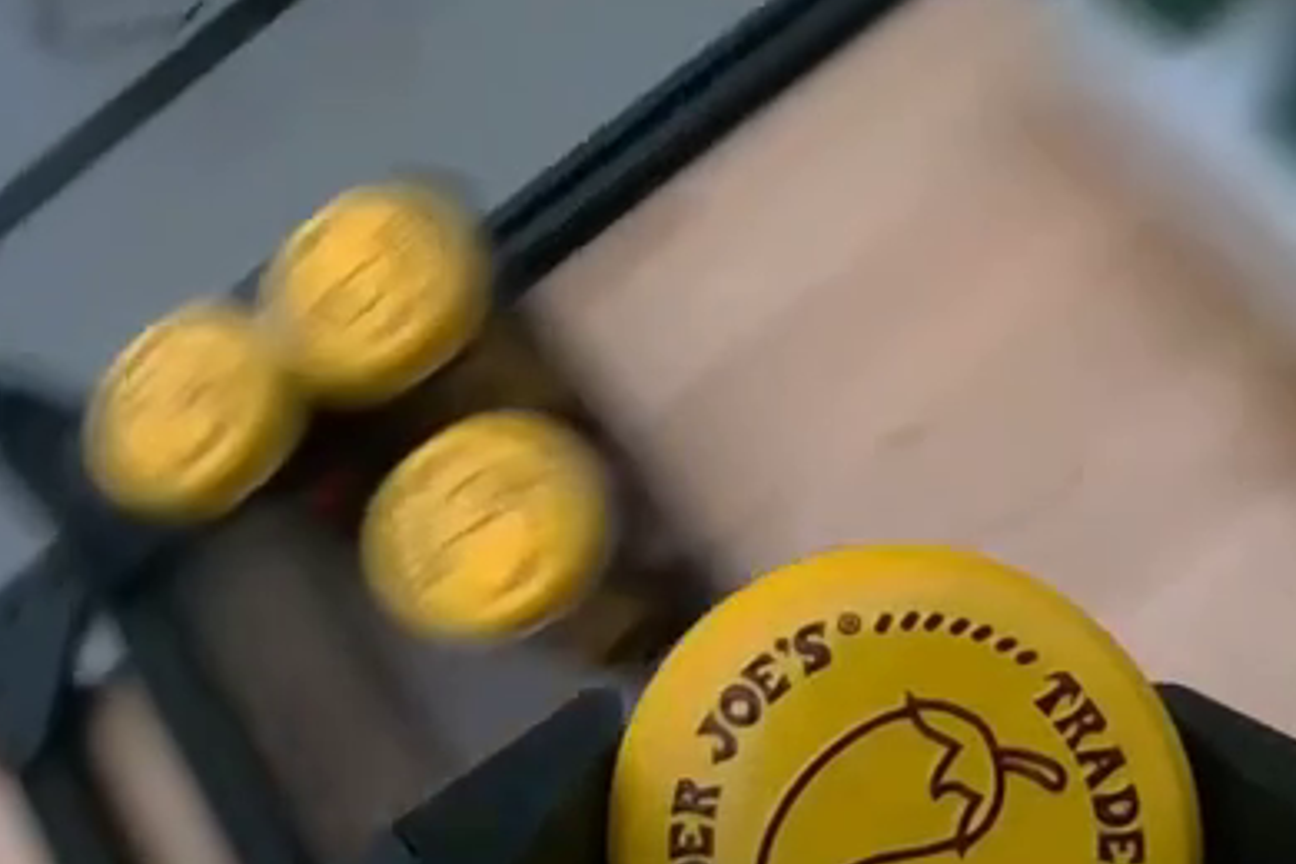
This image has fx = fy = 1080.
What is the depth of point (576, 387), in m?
0.369
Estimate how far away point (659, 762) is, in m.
0.085
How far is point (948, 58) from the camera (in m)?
0.370
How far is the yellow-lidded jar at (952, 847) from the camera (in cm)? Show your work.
Real size: about 4.6 cm
Edge pixels: (609, 847), (1201, 847)
Size in the image = 1201 - 609 = 592 px
Distance from the camera = focal length * real size / size in the image = 1080 * 4.6 / 592 = 8.4 cm
